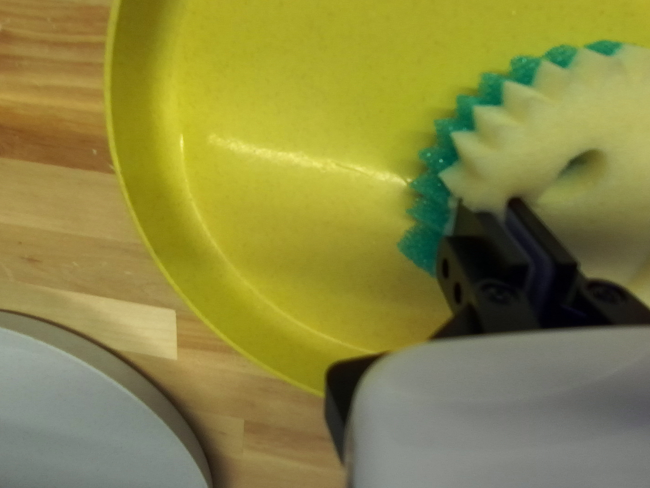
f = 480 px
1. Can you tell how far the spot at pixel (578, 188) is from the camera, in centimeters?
about 15.9 centimeters
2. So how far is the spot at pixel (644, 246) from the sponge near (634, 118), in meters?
about 0.046 meters
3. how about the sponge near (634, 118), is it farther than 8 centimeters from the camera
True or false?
true
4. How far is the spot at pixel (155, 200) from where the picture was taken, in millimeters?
about 195 millimeters
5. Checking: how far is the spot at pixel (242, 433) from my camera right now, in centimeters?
about 27.9 centimeters
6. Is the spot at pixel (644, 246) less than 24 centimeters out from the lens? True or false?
true
